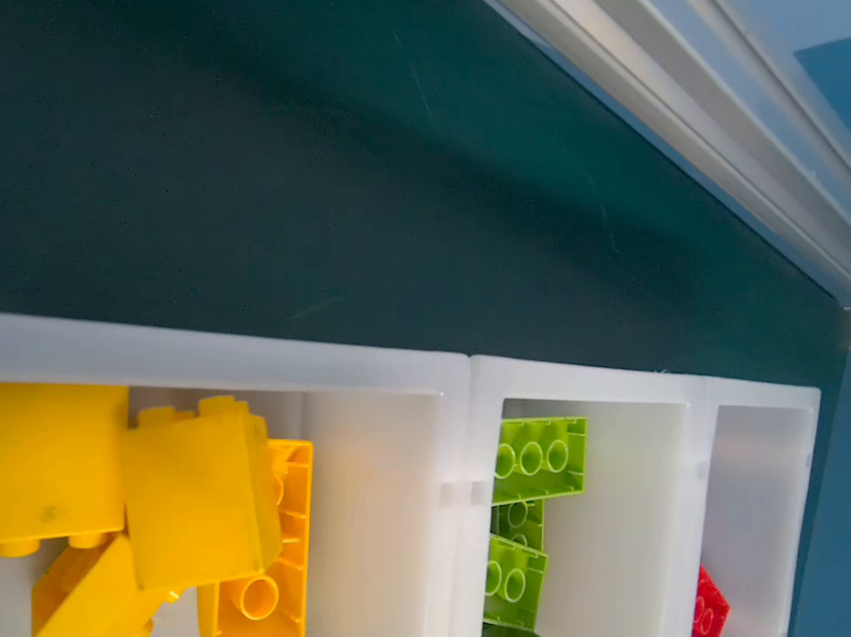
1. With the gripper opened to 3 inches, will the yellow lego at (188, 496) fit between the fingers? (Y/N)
Y
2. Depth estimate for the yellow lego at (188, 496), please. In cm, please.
13.8
